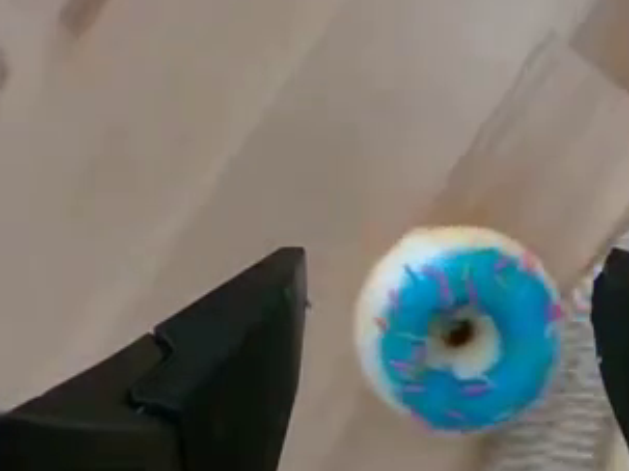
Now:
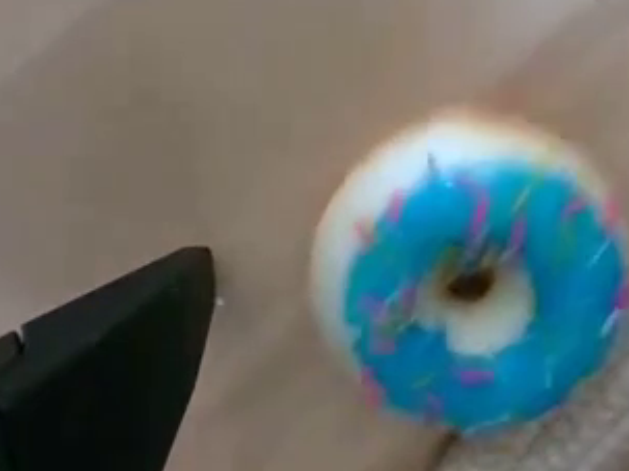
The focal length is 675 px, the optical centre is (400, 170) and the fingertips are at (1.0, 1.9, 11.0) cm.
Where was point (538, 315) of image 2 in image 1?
[504, 340]
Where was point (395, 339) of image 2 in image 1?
[421, 383]
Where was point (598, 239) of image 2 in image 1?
[523, 281]
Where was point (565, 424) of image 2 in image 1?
[556, 410]
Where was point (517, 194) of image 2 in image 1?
[463, 270]
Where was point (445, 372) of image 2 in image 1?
[458, 395]
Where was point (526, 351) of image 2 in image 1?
[505, 365]
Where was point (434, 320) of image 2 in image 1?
[442, 363]
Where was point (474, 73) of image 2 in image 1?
[420, 198]
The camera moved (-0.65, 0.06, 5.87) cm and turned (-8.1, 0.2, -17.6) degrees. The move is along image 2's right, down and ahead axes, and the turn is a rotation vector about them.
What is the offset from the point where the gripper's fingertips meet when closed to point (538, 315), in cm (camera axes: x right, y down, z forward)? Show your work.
Same point in image 1: (504, 340)
Lens distortion: small
With the camera's turn undone = (504, 340) rotated by (8.1, -0.2, 17.6) degrees = (458, 265)
Disparity in x = 458 - 538 = -80 px
Pixels from centre = 458 - 400 = 58 px
Depth = (focal length · move right - pixels from centre · move ahead) / disparity = (675 · (-0.65) - 58 · 5.87) / (-80) = (-438.75 - 340.46) / (-80) = -779.21 / (-80) = 9.7 cm
Right of the camera = (x - centre x) · depth / focal length = (538 - 400) · 9.7 / 675 = 2.0 cm
Down from the camera = (y - centre y) · depth / focal length = (315 - 170) · 9.7 / 675 = 2.1 cm
Offset = (right, down, depth) - fingertips = (2.0, 2.1, 9.7) - (1.0, 1.9, 11.0) = (1.0, 0.2, -1.3) cm
Between the fingers? yes
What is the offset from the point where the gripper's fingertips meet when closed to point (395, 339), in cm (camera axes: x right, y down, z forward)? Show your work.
Same point in image 1: (421, 383)
Lens distortion: small
With the camera's turn undone = (421, 383) rotated by (8.1, -0.2, 17.6) degrees = (369, 280)
Disparity in y = 280 - 339 = -59 px
Pixels from centre = 280 - 170 = 110 px
Depth = (focal length · move down - pixels from centre · move ahead) / disparity = (675 · 0.06 - 110 · 5.87) / (-59) = (40.5 - 645.7) / (-59) = -605.2 / (-59) = 10.3 cm
Right of the camera = (x - centre x) · depth / focal length = (395 - 400) · 10.3 / 675 = -0.1 cm
Down from the camera = (y - centre y) · depth / focal length = (339 - 170) · 10.3 / 675 = 2.6 cm
Offset = (right, down, depth) - fingertips = (-0.1, 2.6, 10.3) - (1.0, 1.9, 11.0) = (-1.1, 0.7, -0.7) cm
Between the fingers? yes
